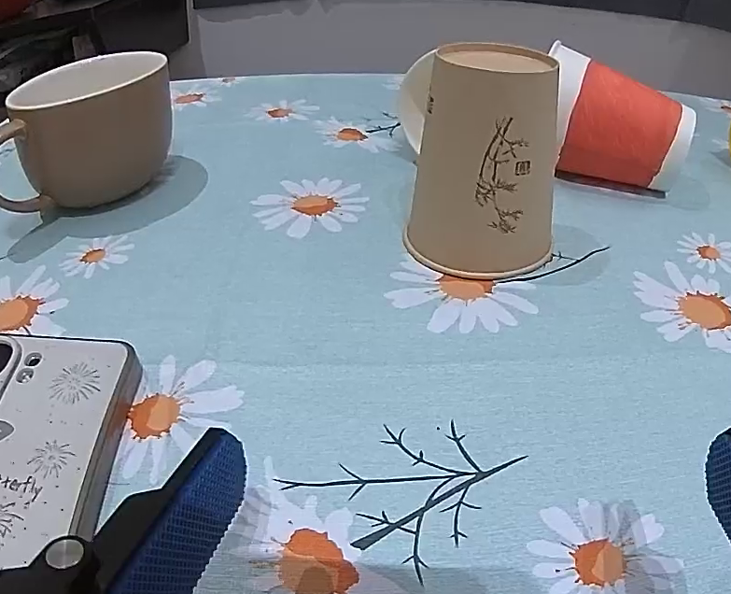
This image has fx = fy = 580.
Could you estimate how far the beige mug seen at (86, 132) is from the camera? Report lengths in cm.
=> The beige mug seen at (86, 132) sits about 25.9 centimeters away.
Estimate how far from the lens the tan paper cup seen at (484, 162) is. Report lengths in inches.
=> It's about 8.3 inches away.
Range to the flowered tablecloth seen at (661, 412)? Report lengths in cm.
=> Somewhere near 17.1 centimeters.
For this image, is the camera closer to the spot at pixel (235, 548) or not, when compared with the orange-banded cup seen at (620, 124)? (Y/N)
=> Y
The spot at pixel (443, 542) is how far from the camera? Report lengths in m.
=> Maybe 0.142 meters.
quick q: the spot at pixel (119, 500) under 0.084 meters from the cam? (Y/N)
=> N
